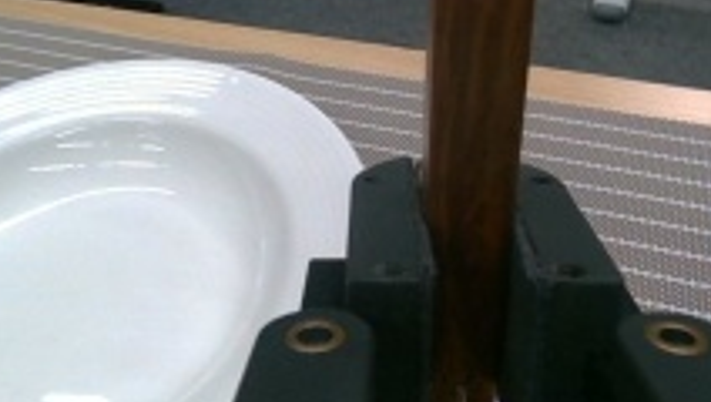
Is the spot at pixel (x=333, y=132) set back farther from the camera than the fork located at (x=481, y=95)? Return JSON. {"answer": true}
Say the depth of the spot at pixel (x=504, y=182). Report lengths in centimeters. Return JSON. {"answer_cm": 8.2}
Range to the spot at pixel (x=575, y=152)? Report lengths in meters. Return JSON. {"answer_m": 0.300}
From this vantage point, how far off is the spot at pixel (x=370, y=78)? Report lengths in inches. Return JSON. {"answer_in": 13.8}
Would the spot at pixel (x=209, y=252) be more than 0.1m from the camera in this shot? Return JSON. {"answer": true}
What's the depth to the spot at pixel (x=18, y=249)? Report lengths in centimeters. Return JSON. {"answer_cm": 28.7}
